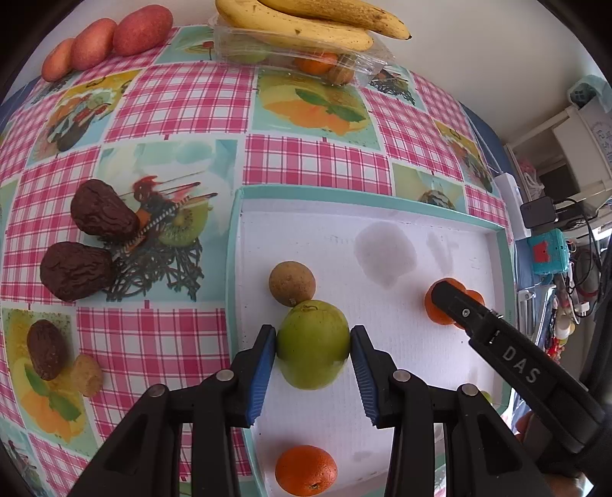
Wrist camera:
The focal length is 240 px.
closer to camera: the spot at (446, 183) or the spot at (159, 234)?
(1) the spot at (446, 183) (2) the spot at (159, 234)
2
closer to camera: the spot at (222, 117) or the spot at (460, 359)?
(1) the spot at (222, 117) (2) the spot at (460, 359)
1
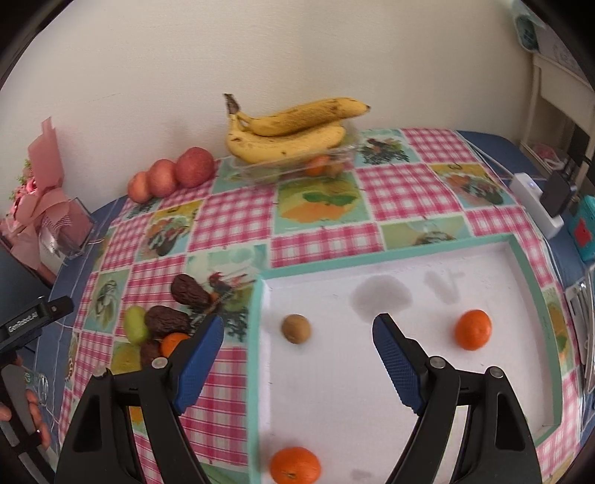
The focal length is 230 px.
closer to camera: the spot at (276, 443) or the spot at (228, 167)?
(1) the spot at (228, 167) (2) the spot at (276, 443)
2
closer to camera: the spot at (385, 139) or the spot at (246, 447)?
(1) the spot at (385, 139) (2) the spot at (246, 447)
2
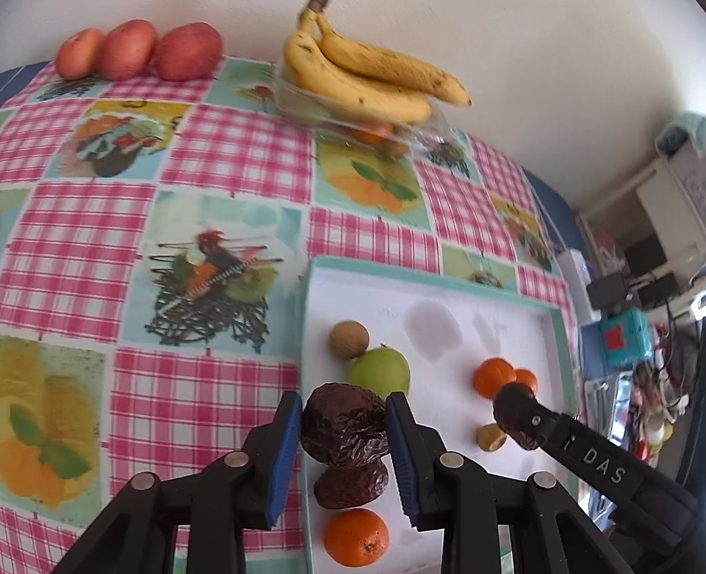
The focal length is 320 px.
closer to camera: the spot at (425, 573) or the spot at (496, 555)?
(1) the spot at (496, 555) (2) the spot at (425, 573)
1
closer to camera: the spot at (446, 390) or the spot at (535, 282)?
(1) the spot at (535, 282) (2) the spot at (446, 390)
2
